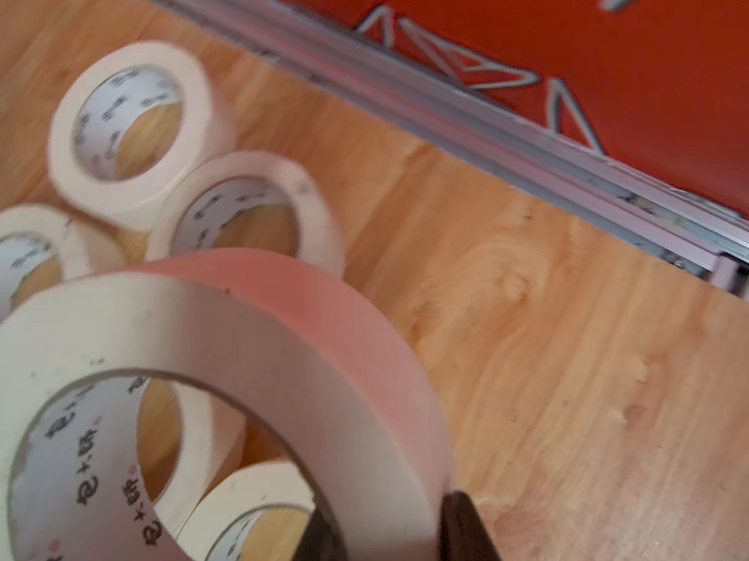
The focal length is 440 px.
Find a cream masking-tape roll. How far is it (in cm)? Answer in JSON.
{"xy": [145, 76], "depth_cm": 31.7}
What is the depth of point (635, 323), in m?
0.25
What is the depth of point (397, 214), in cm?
28.8
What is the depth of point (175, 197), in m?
0.28
